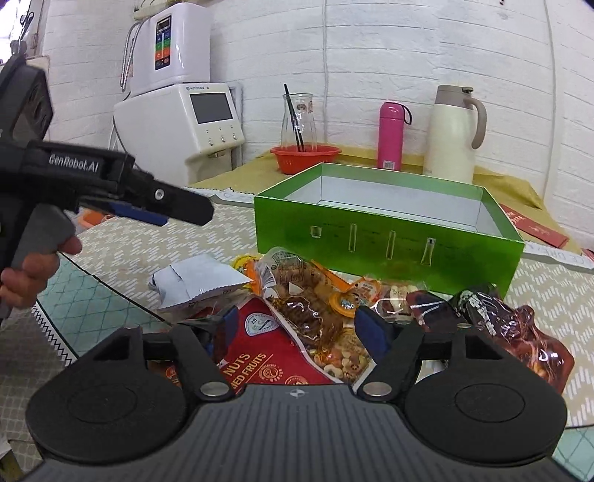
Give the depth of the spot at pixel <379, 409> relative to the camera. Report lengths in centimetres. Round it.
5 centimetres.

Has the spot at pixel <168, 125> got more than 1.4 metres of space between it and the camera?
No.

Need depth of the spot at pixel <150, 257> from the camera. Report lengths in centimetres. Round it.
31 centimetres.

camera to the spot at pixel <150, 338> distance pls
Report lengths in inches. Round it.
3 inches.

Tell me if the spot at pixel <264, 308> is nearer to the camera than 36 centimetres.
Yes.

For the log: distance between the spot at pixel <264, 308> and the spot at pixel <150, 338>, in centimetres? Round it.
15 centimetres.

